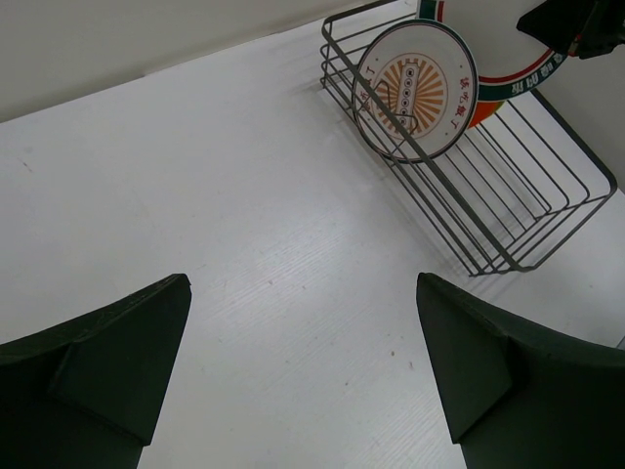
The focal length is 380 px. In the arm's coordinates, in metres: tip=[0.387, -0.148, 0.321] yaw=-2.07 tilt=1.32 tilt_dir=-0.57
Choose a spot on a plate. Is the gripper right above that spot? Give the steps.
Plate: at (417, 65)
Going straight down, the gripper lands at: (242, 366)
Error right in the picture: about 0.187 m
Error up in the picture: about 0.361 m
Picture right, in the arm's axes = (cos(yaw), sin(yaw)) = (cos(-2.07), sin(-2.07)) = (-0.479, -0.878)
Picture up, in the arm's axes = (-sin(yaw), cos(yaw)) = (0.878, -0.479)
Move = error right * picture right + error up * picture up = 0.187 * (-0.479, -0.878) + 0.361 * (0.878, -0.479) = (0.227, -0.337) m
Target = tip + move = (0.387, -0.148) + (0.227, -0.337) = (0.614, -0.485) m
Length of the move = sqrt(0.227^2 + (-0.337)^2) = 0.406 m
Lined up (within 0.02 m)? 0.406 >= 0.02, so no
